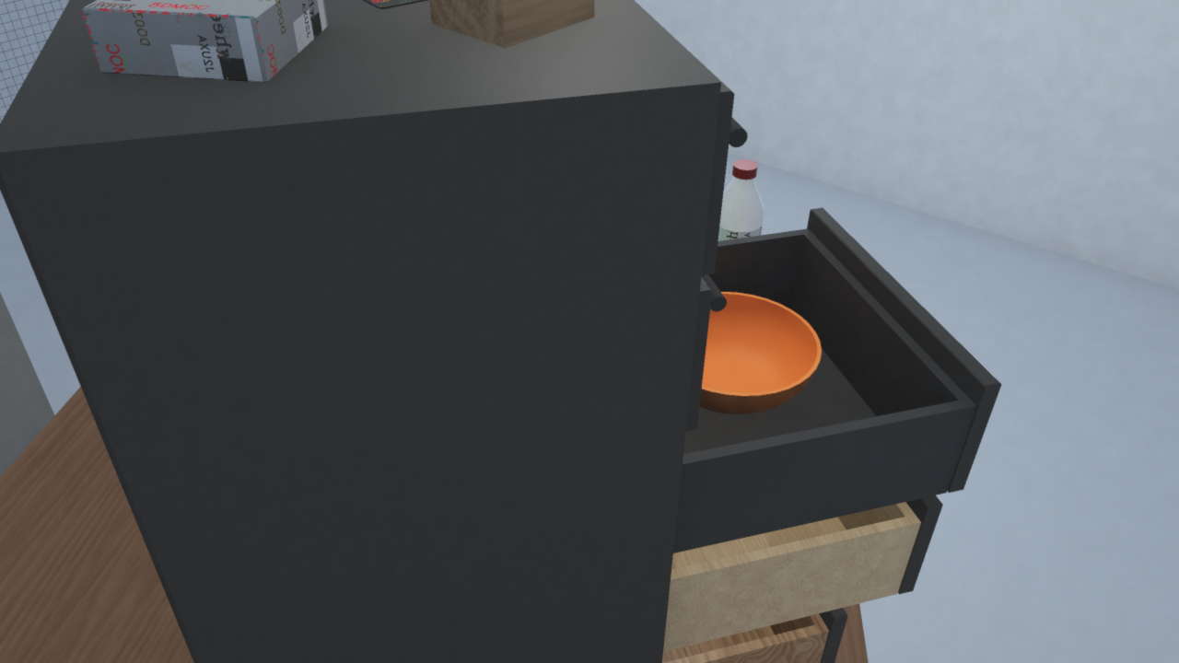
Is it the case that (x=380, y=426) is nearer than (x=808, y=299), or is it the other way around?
(x=380, y=426)

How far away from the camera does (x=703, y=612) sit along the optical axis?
25.46 inches

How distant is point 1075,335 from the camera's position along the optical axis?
104.83 inches

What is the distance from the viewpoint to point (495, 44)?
432mm

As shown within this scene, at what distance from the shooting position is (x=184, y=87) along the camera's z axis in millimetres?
385

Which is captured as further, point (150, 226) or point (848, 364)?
point (848, 364)

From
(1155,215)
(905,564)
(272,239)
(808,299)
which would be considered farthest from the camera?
(1155,215)

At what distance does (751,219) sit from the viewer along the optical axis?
1.140m

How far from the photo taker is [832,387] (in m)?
0.733

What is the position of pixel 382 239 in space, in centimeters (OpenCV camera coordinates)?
(-8.9, -4.0, 39.4)

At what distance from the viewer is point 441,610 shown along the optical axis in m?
0.548

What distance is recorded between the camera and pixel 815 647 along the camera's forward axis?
0.718 m

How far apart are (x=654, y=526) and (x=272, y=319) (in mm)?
268

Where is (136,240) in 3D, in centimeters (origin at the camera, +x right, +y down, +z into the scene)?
(-18.0, -3.6, 36.4)

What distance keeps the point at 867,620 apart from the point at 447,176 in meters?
1.729

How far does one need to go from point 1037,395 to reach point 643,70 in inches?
93.10

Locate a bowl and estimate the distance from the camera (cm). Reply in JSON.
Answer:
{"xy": [756, 355], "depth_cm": 75.3}

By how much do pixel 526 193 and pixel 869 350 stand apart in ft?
1.288
